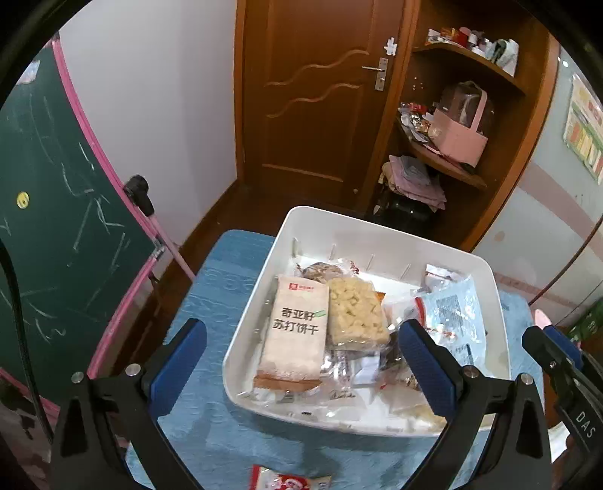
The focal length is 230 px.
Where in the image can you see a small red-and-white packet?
(289, 478)

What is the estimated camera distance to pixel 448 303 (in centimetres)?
23.5

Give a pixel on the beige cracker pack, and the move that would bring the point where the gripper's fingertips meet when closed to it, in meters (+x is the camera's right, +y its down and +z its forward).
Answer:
[296,332], offset (-0.003, 0.041, 0.090)

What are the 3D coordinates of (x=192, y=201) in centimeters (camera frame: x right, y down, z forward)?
(-55.4, -28.3, 109.2)

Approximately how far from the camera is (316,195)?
1.526 meters

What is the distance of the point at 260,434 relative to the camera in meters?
0.192

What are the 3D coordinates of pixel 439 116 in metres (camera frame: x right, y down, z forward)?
(0.563, -0.559, 0.683)

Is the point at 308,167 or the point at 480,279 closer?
the point at 480,279

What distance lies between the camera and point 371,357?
0.737ft

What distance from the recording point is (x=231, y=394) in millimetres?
171

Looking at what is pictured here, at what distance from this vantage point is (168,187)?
0.861 m

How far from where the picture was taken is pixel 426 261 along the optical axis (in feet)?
0.989

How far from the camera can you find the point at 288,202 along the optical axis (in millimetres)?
1505

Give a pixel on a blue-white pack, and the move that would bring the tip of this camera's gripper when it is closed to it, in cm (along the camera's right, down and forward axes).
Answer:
(453, 316), offset (18.2, 3.7, 9.3)

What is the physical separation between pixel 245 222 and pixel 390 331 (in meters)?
1.223

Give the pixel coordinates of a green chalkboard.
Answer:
(57, 227)

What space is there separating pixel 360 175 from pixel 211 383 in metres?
1.367

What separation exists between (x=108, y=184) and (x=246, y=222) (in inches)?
39.62

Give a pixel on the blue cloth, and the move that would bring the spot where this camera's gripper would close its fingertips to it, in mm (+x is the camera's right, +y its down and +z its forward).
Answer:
[227, 286], offset (-100, 8, 179)

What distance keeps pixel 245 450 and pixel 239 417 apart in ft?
0.131

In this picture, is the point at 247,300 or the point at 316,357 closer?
the point at 316,357

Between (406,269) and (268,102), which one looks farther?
(268,102)

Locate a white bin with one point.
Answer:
(264, 289)
